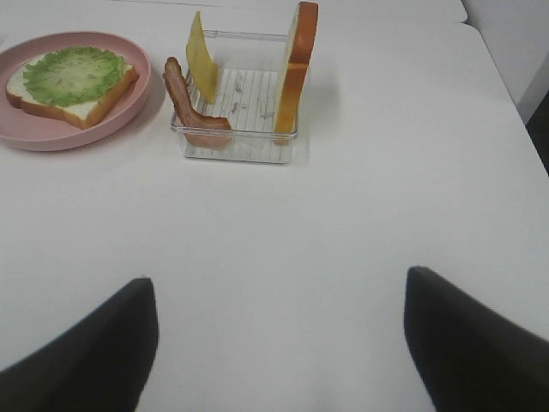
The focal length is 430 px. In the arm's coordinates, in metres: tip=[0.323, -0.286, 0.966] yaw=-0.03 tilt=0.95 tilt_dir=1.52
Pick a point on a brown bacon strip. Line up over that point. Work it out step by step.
Brown bacon strip: at (176, 83)
Where the gripper would land: (257, 411)
Error right in the image ~ -0.089 m
Error up in the image ~ 0.295 m
Image right, in the arm's axes = (cos(yaw), sin(yaw)) = (cos(-0.03), sin(-0.03)) = (1.000, -0.030)
Image up, in the arm's axes = (-sin(yaw), cos(yaw)) = (0.030, 1.000)
Move = error right * image right + error up * image up = -0.089 * (1.000, -0.030) + 0.295 * (0.030, 1.000) = (-0.080, 0.298) m
Target = tip + move = (0.323, -0.286) + (-0.080, 0.298) = (0.243, 0.012) m
Length of the move = sqrt((-0.080)**2 + 0.298**2) = 0.309 m
Lined up to begin with (within 0.02 m)? 0.309 >= 0.02, so no
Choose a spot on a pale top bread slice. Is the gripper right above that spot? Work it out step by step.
Pale top bread slice: at (82, 115)
Where the gripper would land: (257, 411)
Error right in the image ~ -0.198 m
Error up in the image ~ 0.295 m
Image right, in the arm's axes = (cos(yaw), sin(yaw)) = (cos(-0.03), sin(-0.03)) = (1.000, -0.030)
Image up, in the arm's axes = (-sin(yaw), cos(yaw)) = (0.030, 1.000)
Move = error right * image right + error up * image up = -0.198 * (1.000, -0.030) + 0.295 * (0.030, 1.000) = (-0.189, 0.301) m
Target = tip + move = (0.323, -0.286) + (-0.189, 0.301) = (0.134, 0.015) m
Length of the move = sqrt((-0.189)**2 + 0.301**2) = 0.355 m
Lined up (within 0.02 m)? 0.355 >= 0.02, so no
